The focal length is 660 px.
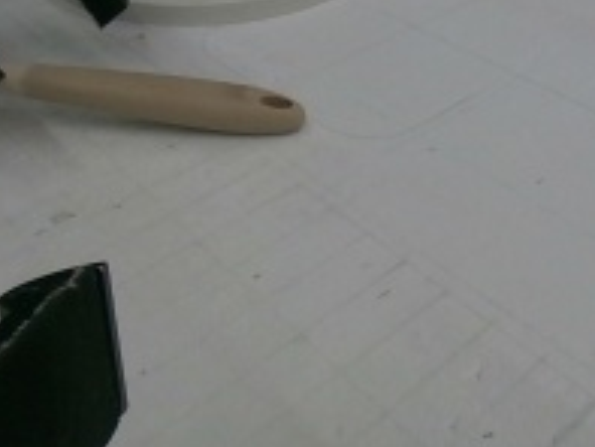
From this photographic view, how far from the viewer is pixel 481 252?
0.757ft

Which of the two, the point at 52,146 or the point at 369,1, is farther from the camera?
the point at 369,1

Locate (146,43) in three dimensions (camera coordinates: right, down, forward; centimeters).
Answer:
(-7.9, -9.5, 36.2)

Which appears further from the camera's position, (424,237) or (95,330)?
(424,237)

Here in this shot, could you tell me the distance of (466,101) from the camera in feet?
0.996

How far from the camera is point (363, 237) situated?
0.791 ft

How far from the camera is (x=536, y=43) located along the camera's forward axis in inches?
13.38

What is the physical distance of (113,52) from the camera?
35.6 centimetres

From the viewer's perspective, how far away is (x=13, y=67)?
0.298m

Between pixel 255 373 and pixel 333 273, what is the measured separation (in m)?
0.047

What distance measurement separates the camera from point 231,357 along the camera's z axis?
205mm

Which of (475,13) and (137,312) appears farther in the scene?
(475,13)

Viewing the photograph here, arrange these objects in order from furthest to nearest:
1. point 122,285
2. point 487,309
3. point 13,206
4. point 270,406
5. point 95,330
point 13,206 → point 122,285 → point 487,309 → point 270,406 → point 95,330

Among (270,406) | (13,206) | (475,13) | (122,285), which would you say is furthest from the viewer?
(475,13)

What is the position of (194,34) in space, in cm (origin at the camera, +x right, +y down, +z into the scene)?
(-5.4, -10.2, 36.7)

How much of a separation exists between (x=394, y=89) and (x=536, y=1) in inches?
5.10

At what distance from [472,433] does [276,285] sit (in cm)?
8.3

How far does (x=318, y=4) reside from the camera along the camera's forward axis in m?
0.387

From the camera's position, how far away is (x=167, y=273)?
0.769ft

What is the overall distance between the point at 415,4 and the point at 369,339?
0.243 metres

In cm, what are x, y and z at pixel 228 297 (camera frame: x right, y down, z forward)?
(-2.3, 2.5, 22.4)

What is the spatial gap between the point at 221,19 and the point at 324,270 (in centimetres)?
20.0

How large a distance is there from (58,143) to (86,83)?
0.029 meters
